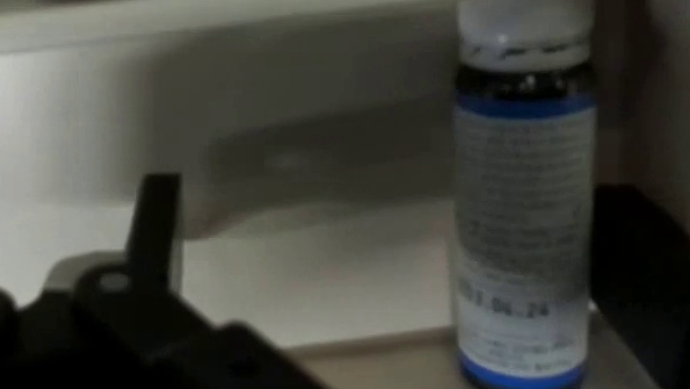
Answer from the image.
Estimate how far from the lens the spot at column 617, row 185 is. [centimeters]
17.5 centimetres
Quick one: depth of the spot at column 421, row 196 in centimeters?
17.8 centimetres
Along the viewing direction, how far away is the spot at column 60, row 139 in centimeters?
16.1 centimetres
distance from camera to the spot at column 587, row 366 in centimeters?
17.3 centimetres
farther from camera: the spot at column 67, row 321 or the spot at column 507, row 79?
The spot at column 507, row 79
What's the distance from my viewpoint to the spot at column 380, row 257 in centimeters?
18.2 centimetres
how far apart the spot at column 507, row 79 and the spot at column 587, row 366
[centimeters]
6.2 centimetres
